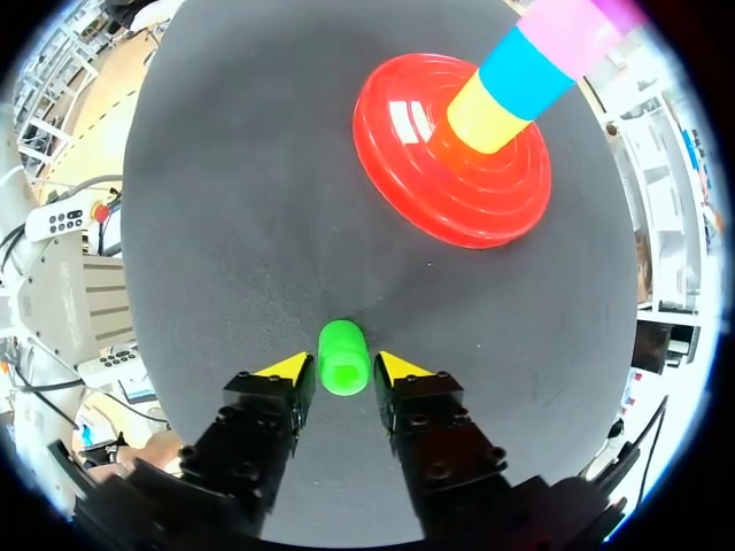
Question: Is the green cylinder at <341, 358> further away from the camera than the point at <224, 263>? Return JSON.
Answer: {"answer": false}

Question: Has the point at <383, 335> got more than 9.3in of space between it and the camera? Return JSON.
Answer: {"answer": false}

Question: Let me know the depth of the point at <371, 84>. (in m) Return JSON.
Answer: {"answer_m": 0.129}

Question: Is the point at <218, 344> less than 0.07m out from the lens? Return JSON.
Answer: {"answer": false}

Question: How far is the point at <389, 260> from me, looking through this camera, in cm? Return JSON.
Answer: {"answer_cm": 15.1}

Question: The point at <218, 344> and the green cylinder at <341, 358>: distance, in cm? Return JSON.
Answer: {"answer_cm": 10.1}

